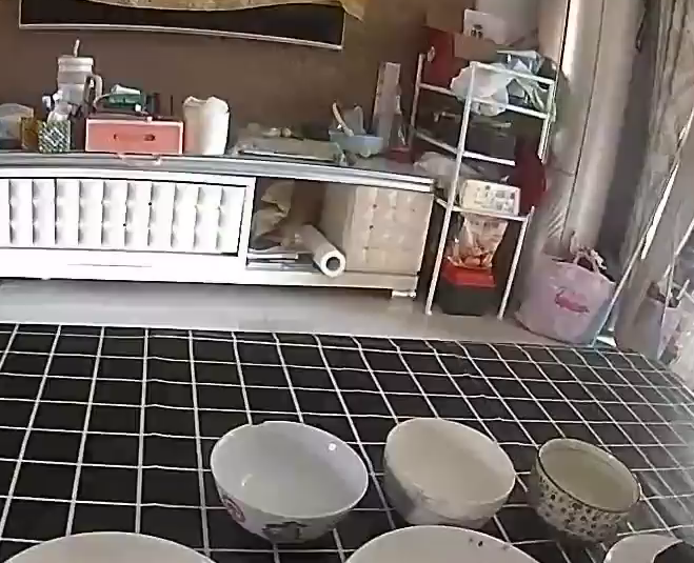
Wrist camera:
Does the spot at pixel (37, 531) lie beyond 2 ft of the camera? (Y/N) N
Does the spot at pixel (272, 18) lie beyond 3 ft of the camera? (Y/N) Y
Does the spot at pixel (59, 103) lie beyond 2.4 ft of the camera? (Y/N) Y
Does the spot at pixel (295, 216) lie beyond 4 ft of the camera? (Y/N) Y
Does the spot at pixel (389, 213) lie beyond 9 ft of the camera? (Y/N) N
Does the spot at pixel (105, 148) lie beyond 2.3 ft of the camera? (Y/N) Y
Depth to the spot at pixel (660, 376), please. 2.8 ft
